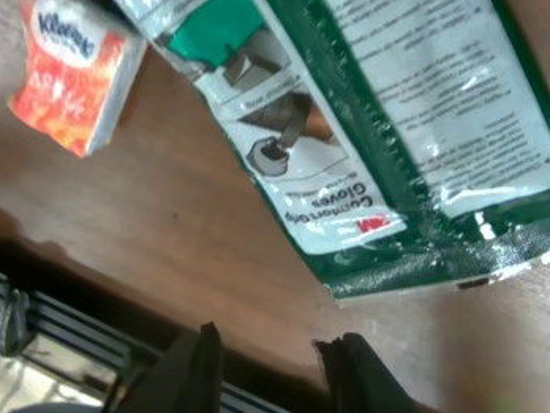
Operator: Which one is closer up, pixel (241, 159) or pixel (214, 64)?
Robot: pixel (214, 64)
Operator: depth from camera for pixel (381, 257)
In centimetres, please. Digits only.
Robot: 25.4
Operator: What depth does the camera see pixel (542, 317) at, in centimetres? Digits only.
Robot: 26.1
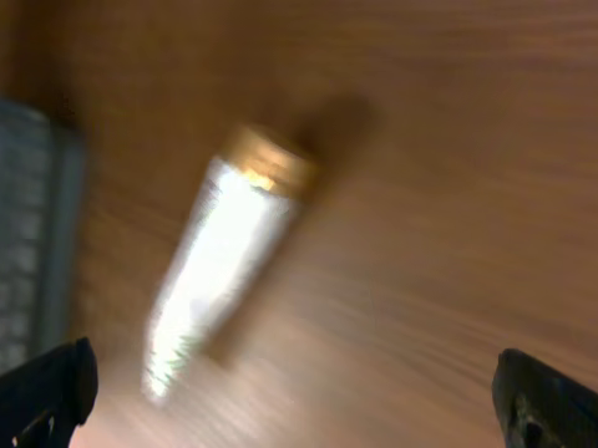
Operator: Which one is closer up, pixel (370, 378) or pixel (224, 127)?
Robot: pixel (370, 378)
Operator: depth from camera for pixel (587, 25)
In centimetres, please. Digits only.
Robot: 18.2
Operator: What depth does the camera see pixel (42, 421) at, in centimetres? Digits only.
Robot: 7.9
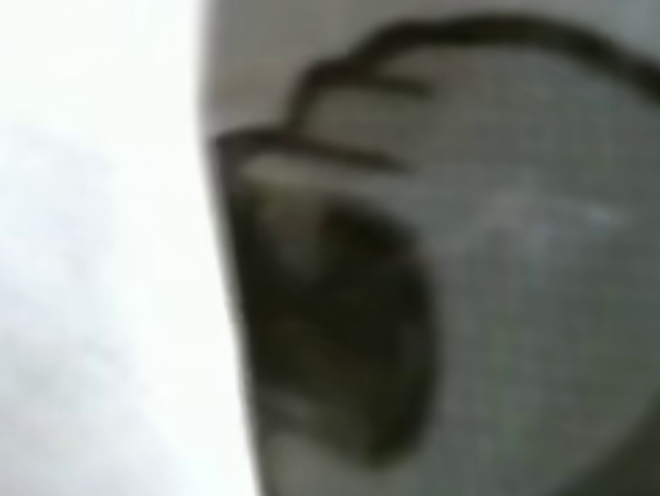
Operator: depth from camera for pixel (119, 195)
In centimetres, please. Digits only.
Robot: 36.6
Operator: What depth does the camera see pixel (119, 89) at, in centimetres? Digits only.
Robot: 35.5
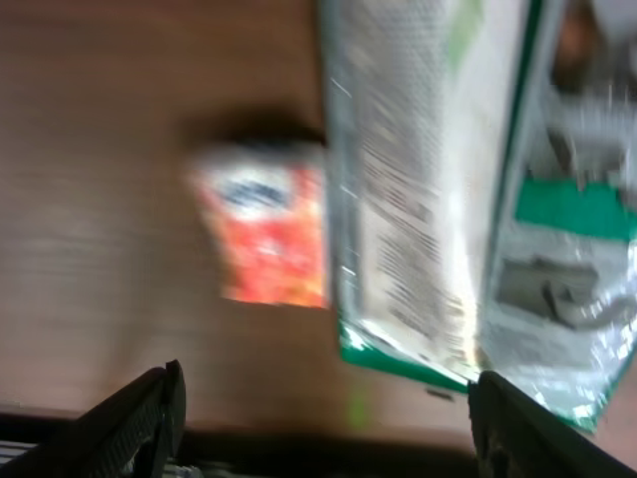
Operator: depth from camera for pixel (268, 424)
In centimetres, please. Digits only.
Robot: 33.6
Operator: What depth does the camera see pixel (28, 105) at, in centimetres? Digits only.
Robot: 18.6
